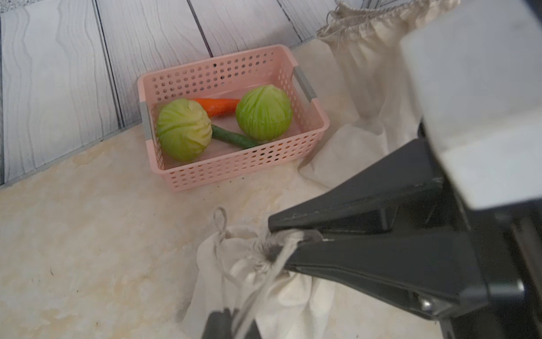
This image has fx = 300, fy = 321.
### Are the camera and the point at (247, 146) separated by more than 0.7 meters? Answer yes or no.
No.

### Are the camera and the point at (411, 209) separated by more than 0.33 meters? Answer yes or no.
No.

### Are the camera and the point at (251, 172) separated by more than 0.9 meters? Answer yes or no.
No.

